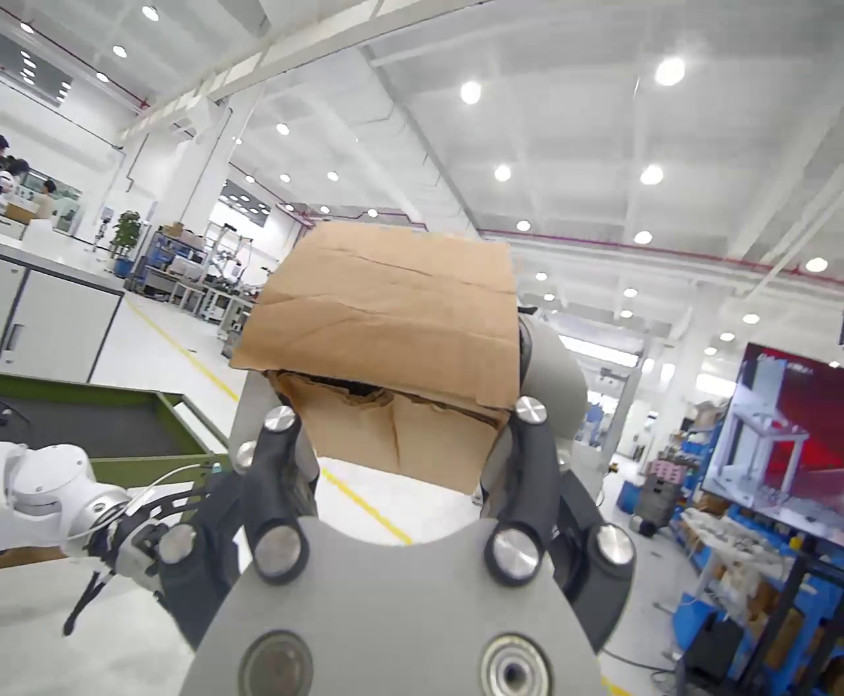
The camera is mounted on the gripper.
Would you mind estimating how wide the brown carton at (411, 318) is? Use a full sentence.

The brown carton at (411, 318) measures 78 mm across.

